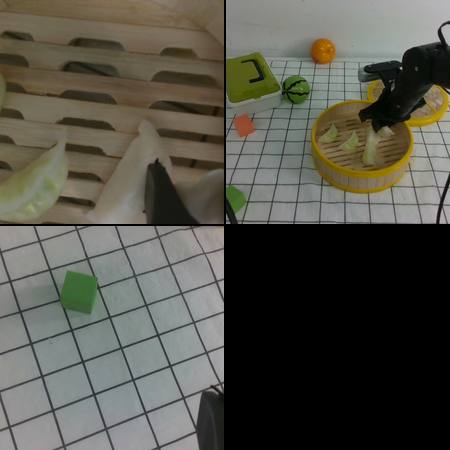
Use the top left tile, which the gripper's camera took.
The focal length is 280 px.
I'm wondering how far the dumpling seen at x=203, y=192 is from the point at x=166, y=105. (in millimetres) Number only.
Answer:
54
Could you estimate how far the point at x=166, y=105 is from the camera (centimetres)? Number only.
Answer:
15.4
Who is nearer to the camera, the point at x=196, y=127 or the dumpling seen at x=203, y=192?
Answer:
dumpling seen at x=203, y=192
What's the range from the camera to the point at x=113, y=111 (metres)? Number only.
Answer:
0.152
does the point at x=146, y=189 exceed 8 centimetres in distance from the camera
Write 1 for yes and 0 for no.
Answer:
1
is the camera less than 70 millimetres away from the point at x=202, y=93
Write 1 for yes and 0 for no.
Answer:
0
